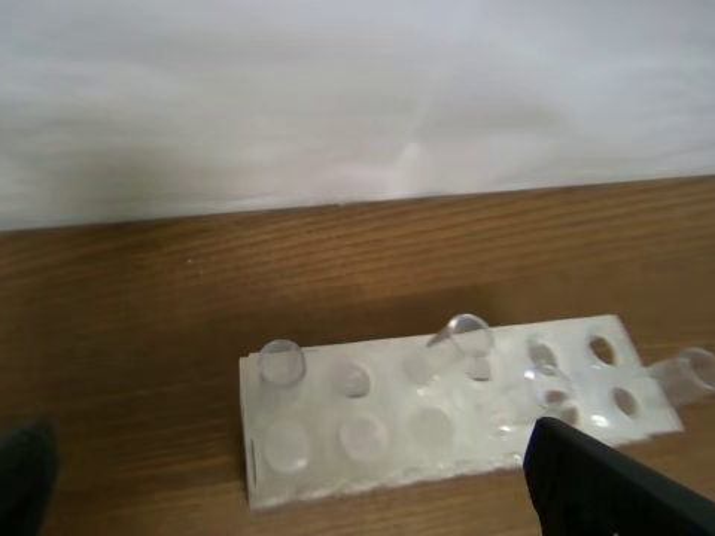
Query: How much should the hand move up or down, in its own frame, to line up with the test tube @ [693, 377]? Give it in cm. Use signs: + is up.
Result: -4.9
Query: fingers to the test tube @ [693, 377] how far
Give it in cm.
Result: 18.6
